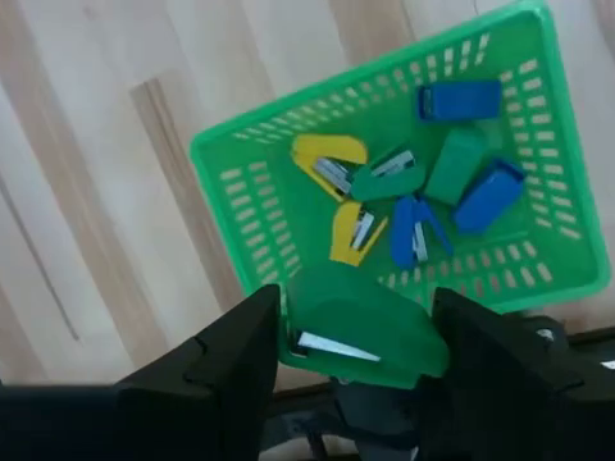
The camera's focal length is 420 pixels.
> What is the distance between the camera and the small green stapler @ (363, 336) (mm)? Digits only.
95
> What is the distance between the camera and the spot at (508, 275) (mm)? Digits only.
190
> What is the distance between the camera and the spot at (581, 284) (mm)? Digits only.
160
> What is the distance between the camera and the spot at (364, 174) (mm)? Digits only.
211
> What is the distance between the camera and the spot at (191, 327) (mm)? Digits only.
286
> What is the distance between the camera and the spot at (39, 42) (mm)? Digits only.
265
